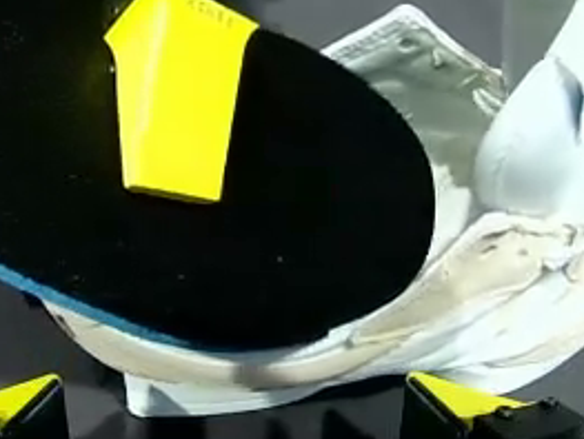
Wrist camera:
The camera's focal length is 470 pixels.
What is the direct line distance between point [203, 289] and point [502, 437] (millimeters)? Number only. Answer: 61
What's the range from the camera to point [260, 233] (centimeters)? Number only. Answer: 9.8
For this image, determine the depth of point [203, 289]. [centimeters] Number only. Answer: 8.4
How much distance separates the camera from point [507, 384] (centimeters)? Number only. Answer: 17.8
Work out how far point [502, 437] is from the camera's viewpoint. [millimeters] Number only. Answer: 71
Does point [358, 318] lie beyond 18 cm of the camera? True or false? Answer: false
